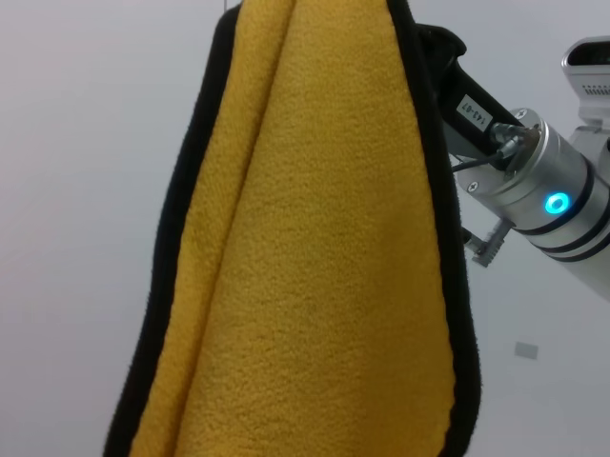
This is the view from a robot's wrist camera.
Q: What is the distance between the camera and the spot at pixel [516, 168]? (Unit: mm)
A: It's roughly 287 millimeters from the lens.
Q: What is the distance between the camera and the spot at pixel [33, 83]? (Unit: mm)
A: It's roughly 542 millimeters from the lens.
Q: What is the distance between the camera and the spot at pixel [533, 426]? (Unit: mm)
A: It's roughly 737 millimeters from the lens.
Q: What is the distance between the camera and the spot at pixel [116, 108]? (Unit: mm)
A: It's roughly 539 millimeters from the lens.
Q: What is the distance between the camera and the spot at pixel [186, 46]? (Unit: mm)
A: It's roughly 595 millimeters from the lens.
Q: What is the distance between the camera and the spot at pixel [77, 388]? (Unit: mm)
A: It's roughly 565 millimeters from the lens.
